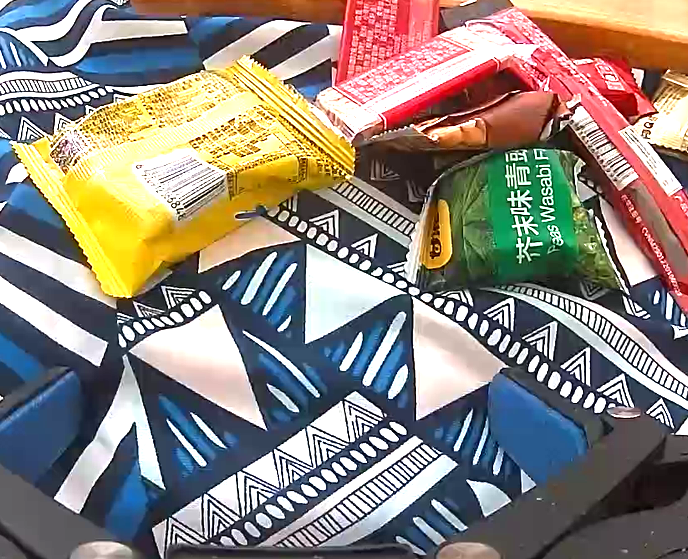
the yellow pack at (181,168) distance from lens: 16.6 cm.
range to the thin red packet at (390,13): 21.6 cm.
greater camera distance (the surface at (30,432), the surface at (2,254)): The surface at (2,254).
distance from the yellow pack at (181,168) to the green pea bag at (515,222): 9.4 cm.
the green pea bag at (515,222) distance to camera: 16.7 cm.
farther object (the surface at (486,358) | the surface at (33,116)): The surface at (33,116).
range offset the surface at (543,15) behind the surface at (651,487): 14.7 cm.
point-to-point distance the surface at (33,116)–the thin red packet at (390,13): 13.3 cm.
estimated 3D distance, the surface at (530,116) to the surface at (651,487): 11.8 cm.
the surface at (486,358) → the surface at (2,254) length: 13.2 cm.
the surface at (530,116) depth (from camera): 17.2 cm.
